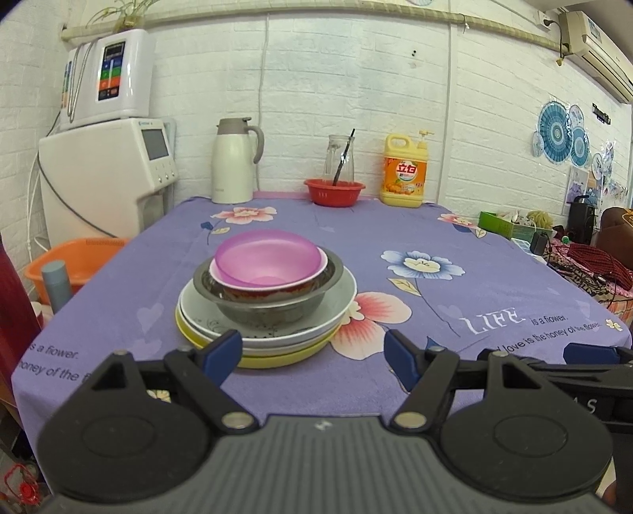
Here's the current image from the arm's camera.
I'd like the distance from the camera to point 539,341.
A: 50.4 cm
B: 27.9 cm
B
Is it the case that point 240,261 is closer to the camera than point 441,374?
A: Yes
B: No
B
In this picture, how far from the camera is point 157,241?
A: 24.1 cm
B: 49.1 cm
B
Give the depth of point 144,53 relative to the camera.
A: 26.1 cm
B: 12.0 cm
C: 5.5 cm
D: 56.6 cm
D
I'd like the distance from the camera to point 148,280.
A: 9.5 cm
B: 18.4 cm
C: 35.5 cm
C
